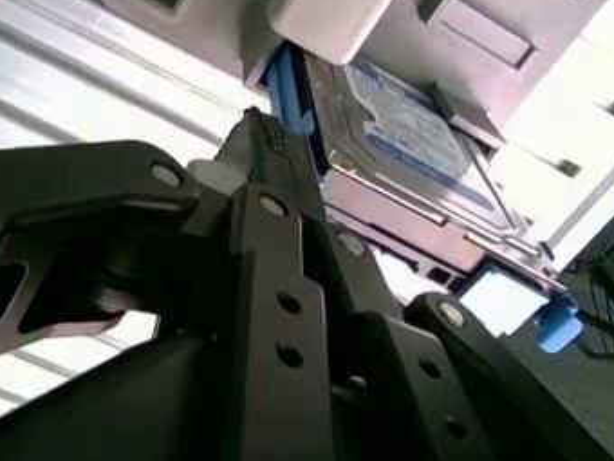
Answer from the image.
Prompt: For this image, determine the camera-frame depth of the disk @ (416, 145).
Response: 28.6 cm

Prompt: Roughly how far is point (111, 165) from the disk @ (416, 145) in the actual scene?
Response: 19.4 cm

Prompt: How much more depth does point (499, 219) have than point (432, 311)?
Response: 15.2 cm

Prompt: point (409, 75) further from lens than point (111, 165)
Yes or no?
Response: Yes

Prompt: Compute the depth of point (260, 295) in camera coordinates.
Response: 9.4 cm

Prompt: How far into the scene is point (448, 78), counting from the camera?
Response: 37.1 cm

